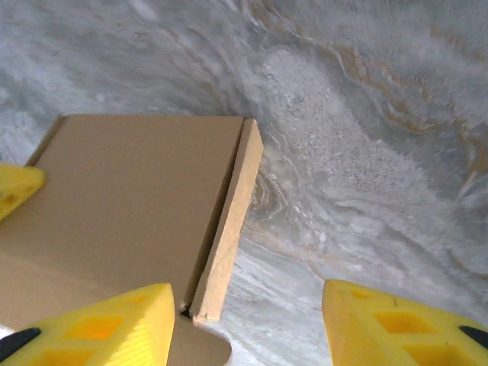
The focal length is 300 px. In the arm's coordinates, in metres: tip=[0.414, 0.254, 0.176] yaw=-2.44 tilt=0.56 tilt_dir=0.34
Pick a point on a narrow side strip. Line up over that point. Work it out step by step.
Narrow side strip: pixel (229, 221)
Going straight down, the gripper lands at: (352, 183)
Gap right in the image ~ -0.065 m
Gap up in the image ~ -0.017 m
Image right, in the arm's axes = (cos(yaw), sin(yaw)) = (cos(-2.44), sin(-2.44)) = (-0.764, -0.645)
Image up, in the arm's axes = (-sin(yaw), cos(yaw)) = (0.645, -0.764)
Move = gap right * image right + gap up * image up = -0.065 * (-0.764, -0.645) + (-0.017) * (0.645, -0.764) = (0.039, 0.055) m
New position = tip + move = (0.414, 0.254) + (0.039, 0.055) = (0.453, 0.309) m
Distance to move = sqrt(0.039**2 + 0.055**2) = 0.067 m
Lined up before moving (within 0.02 m)? 0.067 >= 0.02, so no
